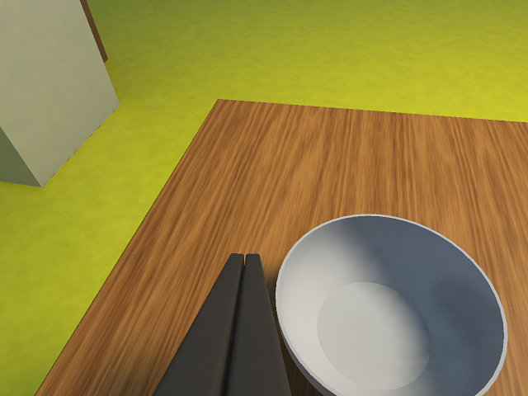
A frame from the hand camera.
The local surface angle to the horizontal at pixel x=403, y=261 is 52 deg.
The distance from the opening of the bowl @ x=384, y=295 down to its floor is 3.8 centimetres.
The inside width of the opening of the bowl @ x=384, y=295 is 10.1 centimetres.
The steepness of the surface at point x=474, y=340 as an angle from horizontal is 61 deg.
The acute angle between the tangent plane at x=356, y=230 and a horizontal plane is 81 deg.
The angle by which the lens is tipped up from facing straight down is 45 deg.
